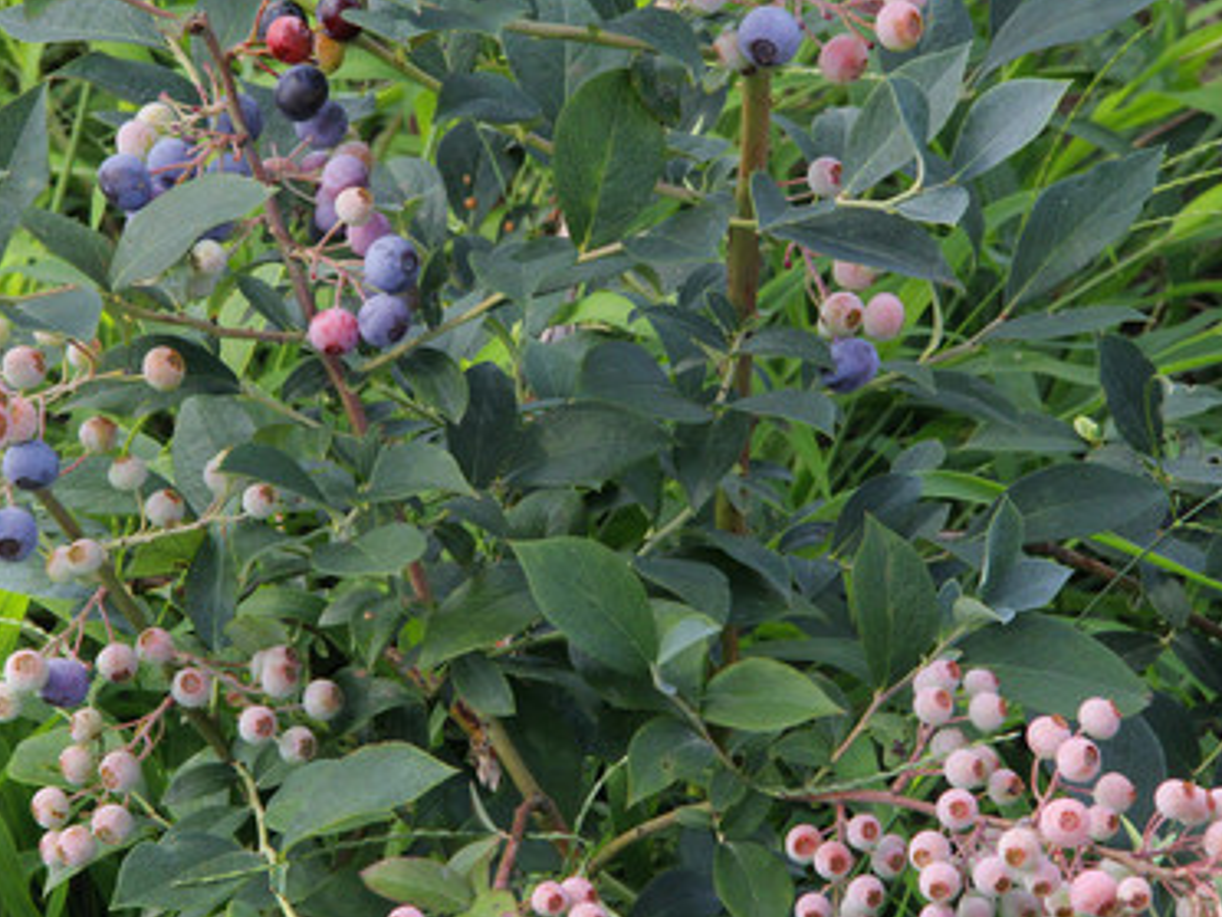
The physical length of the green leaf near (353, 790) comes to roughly 48 millimeters.
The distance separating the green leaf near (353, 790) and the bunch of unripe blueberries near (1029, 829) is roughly 175 millimeters.
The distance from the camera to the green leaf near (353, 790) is 747 millimeters.
